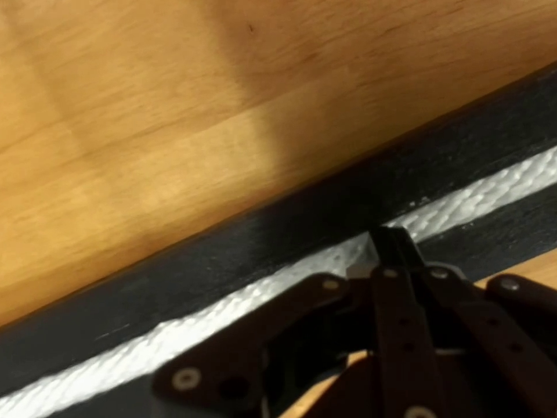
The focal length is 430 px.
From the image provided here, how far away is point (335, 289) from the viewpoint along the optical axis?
0.116 m

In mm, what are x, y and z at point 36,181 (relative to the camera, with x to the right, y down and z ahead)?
(-125, -14, 233)

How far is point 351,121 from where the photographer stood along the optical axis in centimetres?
20.9

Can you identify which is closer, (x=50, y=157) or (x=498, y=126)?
(x=498, y=126)

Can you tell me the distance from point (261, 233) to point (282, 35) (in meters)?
0.096

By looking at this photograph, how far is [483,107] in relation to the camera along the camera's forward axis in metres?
0.153

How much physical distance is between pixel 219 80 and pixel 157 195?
0.068 metres

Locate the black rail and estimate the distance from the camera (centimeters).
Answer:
(289, 231), 17.1 centimeters

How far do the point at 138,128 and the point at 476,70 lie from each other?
0.550 ft

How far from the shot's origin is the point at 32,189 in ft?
0.768

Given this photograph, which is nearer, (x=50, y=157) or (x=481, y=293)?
(x=481, y=293)

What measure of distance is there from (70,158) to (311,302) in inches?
6.73

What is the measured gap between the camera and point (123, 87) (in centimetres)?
21.4

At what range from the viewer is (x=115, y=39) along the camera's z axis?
20.8cm

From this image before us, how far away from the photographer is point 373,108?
0.206 meters

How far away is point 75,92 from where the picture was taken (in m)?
0.217

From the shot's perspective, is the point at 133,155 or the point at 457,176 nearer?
the point at 457,176

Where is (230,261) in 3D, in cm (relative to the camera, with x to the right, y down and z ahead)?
(-2.0, 2.2, 17.6)

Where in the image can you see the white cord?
(492, 193)
